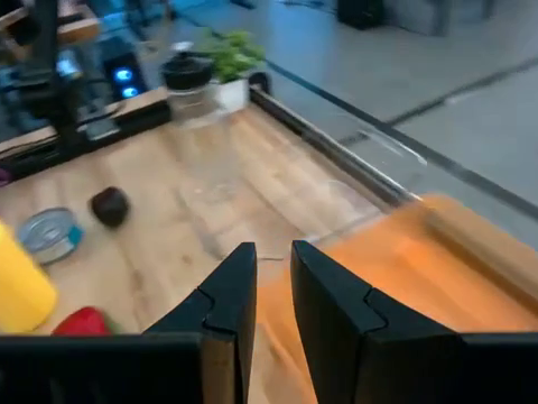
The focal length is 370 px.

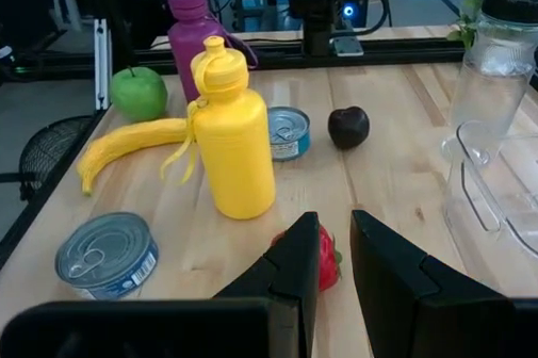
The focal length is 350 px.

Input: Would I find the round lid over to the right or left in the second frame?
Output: Right.
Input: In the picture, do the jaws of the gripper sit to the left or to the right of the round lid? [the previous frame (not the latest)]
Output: Right.
